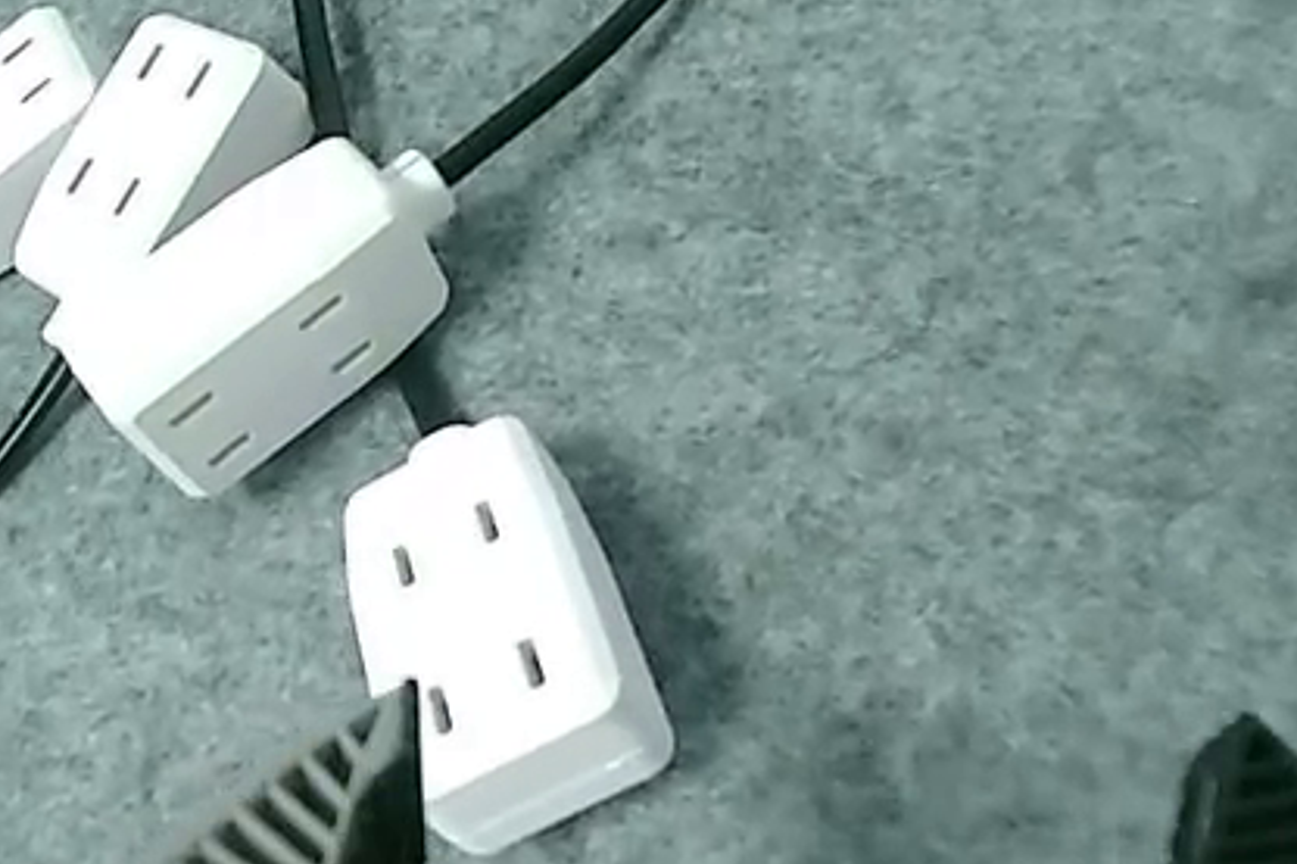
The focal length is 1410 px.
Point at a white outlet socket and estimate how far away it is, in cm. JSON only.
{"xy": [506, 631], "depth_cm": 15.4}
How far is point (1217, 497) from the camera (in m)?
0.15
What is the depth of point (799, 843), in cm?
15.6
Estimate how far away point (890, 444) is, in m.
0.17
